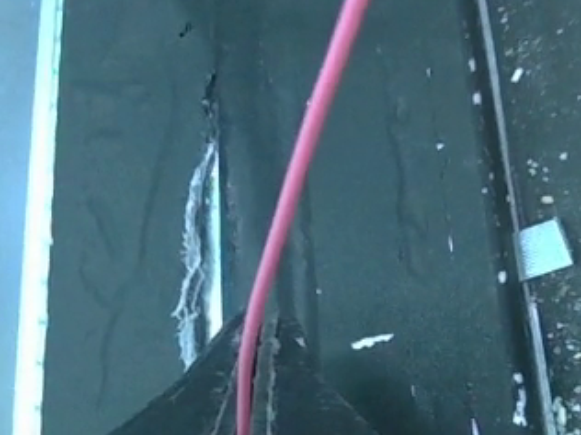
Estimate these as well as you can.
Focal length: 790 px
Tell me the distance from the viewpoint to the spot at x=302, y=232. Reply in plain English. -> Approximately 170 millimeters.
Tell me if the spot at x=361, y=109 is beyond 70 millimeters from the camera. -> Yes
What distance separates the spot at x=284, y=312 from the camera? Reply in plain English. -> Maybe 167 millimeters.
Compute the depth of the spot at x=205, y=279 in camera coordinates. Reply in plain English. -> Maybe 176 millimeters.
